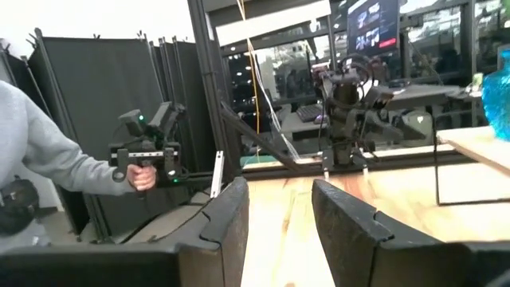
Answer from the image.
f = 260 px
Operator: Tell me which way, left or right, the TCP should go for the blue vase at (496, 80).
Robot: right
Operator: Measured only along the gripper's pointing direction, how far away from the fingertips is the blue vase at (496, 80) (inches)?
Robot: 11.2
